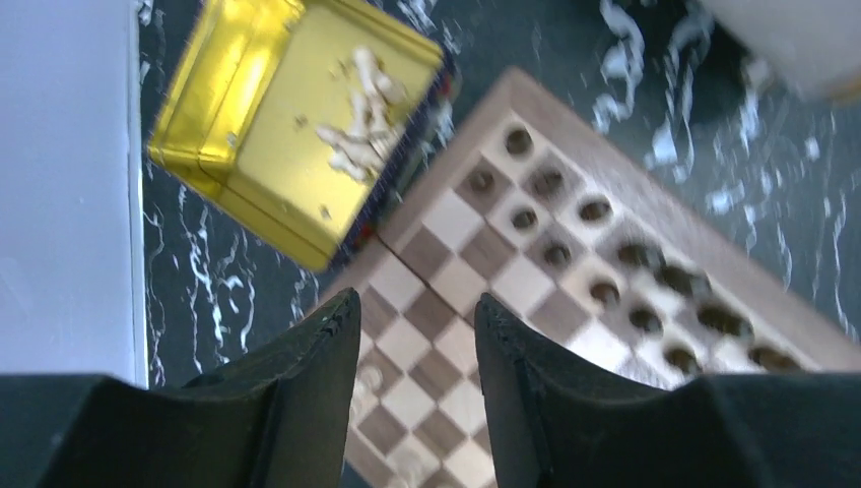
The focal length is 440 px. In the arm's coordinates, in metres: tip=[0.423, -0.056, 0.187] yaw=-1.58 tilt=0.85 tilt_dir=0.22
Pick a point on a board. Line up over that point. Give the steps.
Board: pixel (536, 221)
Going straight down, the gripper lands at: (475, 263)
Offset right in the image ≈ 0.039 m
Offset up in the image ≈ 0.027 m
Image right, in the arm's axes = (cos(yaw), sin(yaw)) = (cos(-1.58), sin(-1.58)) = (-0.009, -1.000)
Image up, in the arm's axes = (-sin(yaw), cos(yaw)) = (1.000, -0.009)
Move = offset right · image right + offset up · image up = 0.039 · (-0.009, -1.000) + 0.027 · (1.000, -0.009) = (0.027, -0.039) m
New position = tip + move = (0.423, -0.056) + (0.027, -0.039) = (0.450, -0.095) m
Length of the move = √(0.027² + (-0.039)²) = 0.047 m
Lined up to begin with (within 0.02 m)? 0.047 ≥ 0.02, so no
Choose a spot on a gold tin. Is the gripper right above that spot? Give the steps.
Gold tin: pixel (264, 78)
Going straight down, the gripper lands at: (475, 263)
Offset right in the image ≈ -0.170 m
Offset up in the image ≈ 0.140 m
Image right, in the arm's axes = (cos(yaw), sin(yaw)) = (cos(-1.58), sin(-1.58)) = (-0.009, -1.000)
Image up, in the arm's axes = (-sin(yaw), cos(yaw)) = (1.000, -0.009)
Move = offset right · image right + offset up · image up = -0.170 · (-0.009, -1.000) + 0.140 · (1.000, -0.009) = (0.142, 0.169) m
New position = tip + move = (0.423, -0.056) + (0.142, 0.169) = (0.565, 0.113) m
Length of the move = √(0.142² + 0.169²) = 0.221 m
Lined up (within 0.02 m)? 0.221 ≥ 0.02, so no
